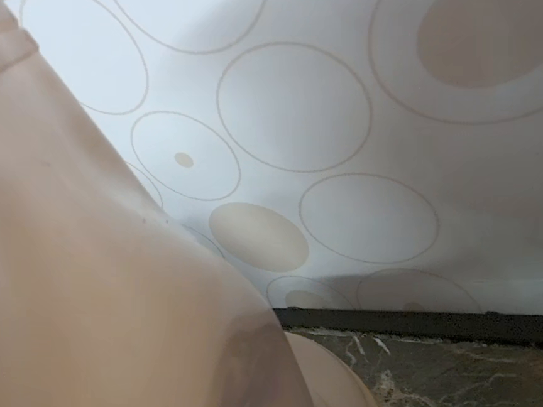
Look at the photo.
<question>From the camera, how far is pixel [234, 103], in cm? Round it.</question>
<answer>Close to 31 cm.</answer>
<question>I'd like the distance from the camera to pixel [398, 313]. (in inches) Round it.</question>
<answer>17 in or so.</answer>
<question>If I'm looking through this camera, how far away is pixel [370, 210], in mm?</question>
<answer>Pixel [370, 210] sits about 356 mm away.</answer>
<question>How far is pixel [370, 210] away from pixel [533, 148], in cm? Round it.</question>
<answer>Around 11 cm.</answer>
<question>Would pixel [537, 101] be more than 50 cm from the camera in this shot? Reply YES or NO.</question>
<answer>NO.</answer>
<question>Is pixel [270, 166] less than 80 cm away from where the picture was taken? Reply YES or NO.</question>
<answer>YES.</answer>
